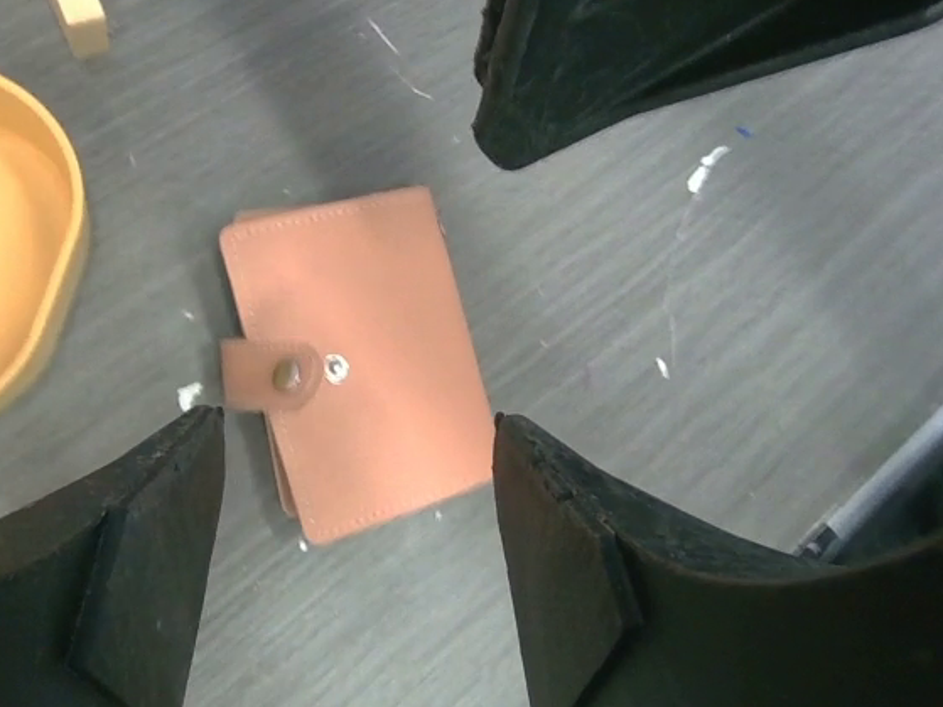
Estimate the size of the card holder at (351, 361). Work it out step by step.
Physical size ≈ 10.3 cm
Edge pixels: (305, 208), (388, 518)
Apparent size = √((388 - 305)² + (518 - 208)²) = 321 px
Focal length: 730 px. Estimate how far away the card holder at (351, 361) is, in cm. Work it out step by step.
Distance from the camera = focal length · physical size / apparent size = 730 · 10.3 / 321 = 23.4 cm
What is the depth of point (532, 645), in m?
0.122
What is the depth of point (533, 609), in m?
0.118
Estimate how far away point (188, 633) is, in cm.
12.5
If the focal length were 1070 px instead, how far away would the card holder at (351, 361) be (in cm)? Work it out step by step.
Distance from the camera = focal length · physical size / apparent size = 1070 · 10.3 / 321 = 34.3 cm
